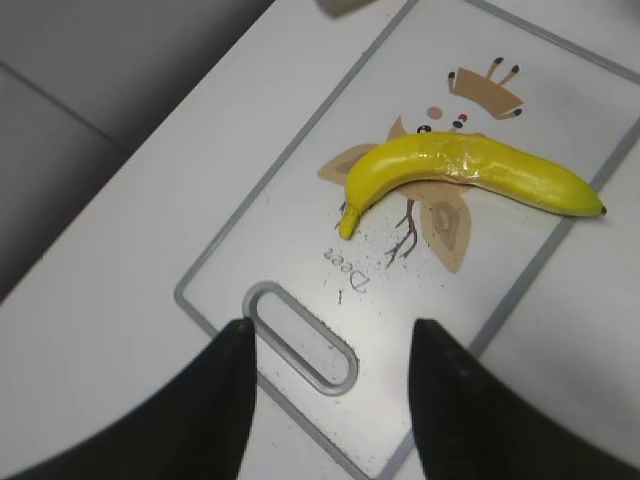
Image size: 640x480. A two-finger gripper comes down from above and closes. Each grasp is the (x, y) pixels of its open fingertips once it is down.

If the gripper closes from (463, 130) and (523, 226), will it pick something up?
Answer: Yes

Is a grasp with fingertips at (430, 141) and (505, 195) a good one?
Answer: No

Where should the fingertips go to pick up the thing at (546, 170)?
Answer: [[450, 129], [457, 201]]

